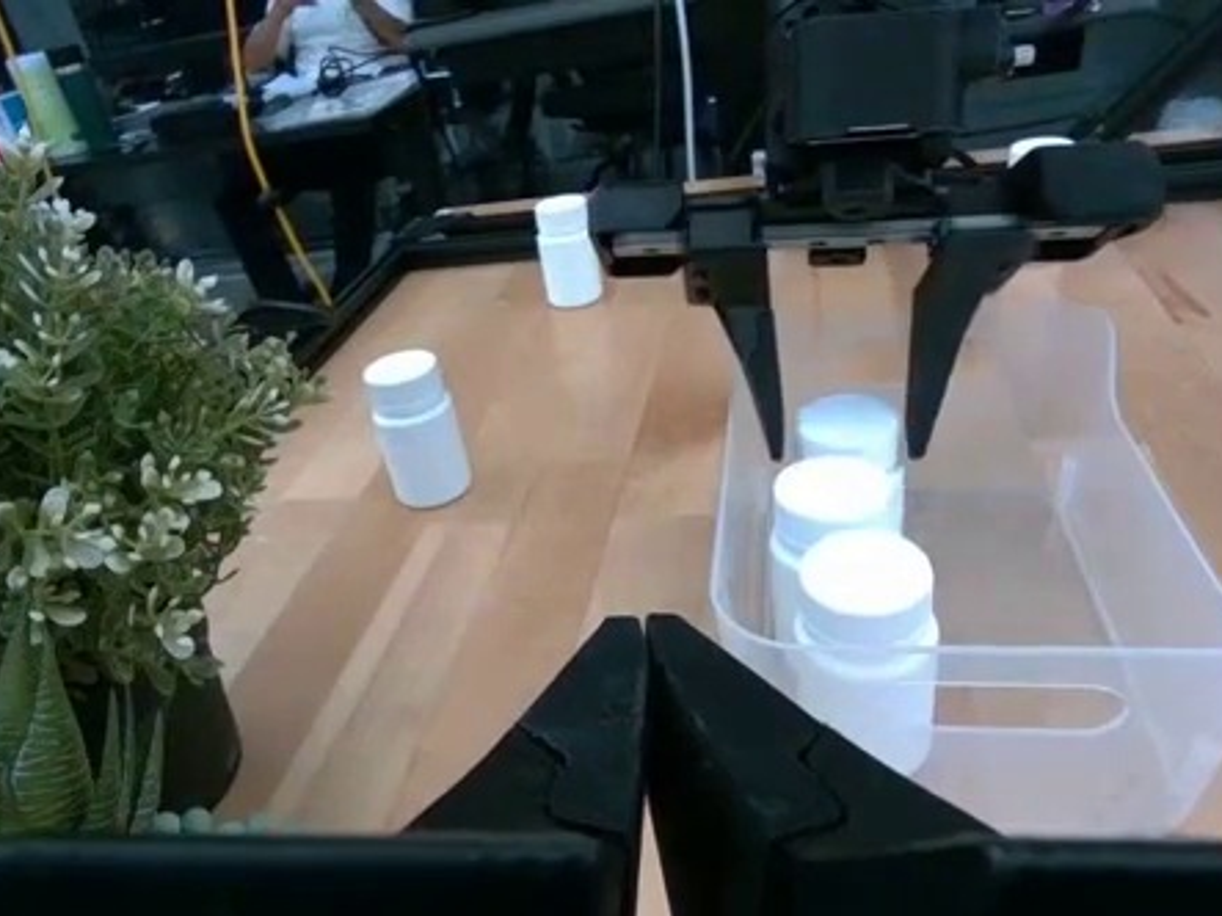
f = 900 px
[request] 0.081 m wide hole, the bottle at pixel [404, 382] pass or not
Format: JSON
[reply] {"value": true}
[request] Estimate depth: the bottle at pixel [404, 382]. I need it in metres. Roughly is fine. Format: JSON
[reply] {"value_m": 0.43}
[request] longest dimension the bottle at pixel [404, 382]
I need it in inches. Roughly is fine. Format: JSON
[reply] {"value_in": 3}
